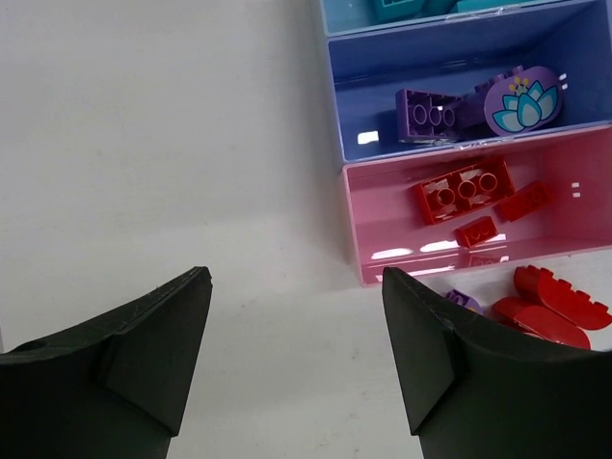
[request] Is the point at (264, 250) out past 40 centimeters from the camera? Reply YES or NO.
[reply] NO.
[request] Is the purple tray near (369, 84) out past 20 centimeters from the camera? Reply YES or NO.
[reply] YES.
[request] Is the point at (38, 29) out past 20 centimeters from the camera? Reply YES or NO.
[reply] YES.
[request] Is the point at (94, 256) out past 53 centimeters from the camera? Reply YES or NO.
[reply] NO.
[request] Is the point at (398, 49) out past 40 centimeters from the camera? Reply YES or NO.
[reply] NO.
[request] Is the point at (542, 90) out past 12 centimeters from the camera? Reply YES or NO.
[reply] YES.
